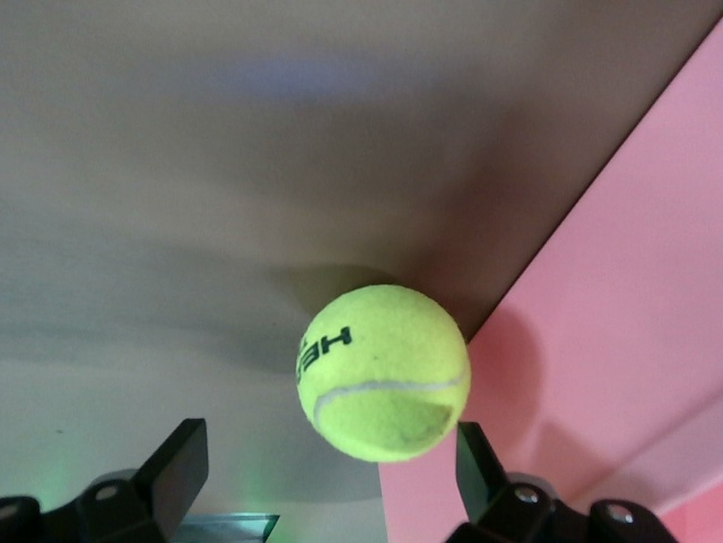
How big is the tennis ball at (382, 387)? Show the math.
Real span ≈ 6.1 cm
Edge pixels: (382, 285), (382, 460)
Apparent span = 460 − 285 = 175 px
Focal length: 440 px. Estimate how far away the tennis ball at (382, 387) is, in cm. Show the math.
Distance from the camera = focal length × real span / apparent span = 440 × 6.1 / 175 = 15.3 cm
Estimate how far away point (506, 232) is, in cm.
17.6
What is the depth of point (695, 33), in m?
0.137
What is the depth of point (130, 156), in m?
0.125
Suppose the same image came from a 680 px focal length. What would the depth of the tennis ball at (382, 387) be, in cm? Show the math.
Distance from the camera = focal length × real span / apparent span = 680 × 6.1 / 175 = 23.7 cm
